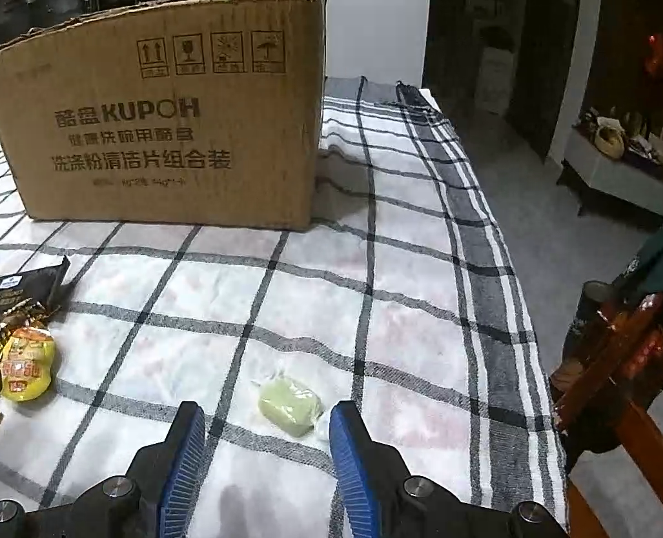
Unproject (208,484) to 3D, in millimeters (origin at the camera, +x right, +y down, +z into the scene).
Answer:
(-46, 84, 134)

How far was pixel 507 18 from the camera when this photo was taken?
8.873ft

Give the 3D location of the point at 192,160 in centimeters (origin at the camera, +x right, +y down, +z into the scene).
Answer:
(-8.3, -6.8, 22.7)

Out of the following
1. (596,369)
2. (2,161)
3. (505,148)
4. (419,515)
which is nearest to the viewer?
(419,515)

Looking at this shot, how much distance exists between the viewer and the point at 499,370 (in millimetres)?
190

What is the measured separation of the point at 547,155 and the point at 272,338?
277.4 centimetres

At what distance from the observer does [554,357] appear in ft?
3.742

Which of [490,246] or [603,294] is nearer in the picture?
[490,246]

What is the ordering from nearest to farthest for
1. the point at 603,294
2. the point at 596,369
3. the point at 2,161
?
1. the point at 596,369
2. the point at 603,294
3. the point at 2,161

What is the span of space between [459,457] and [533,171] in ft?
8.268

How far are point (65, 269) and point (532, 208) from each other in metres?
2.075

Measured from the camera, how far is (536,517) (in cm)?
6.5

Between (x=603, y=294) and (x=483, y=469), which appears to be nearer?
(x=483, y=469)

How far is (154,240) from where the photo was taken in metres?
0.249

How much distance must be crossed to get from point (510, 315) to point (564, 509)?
117 mm

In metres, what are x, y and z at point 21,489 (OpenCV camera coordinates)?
(-0.130, 0.094, 0.112)

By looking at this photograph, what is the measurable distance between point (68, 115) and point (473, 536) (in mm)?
283

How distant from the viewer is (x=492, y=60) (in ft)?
9.280

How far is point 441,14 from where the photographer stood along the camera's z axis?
2.886 m

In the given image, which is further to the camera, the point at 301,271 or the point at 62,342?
the point at 301,271

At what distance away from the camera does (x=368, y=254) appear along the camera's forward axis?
0.252 metres

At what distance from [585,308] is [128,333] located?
1.316 feet

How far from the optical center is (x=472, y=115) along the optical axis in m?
2.968
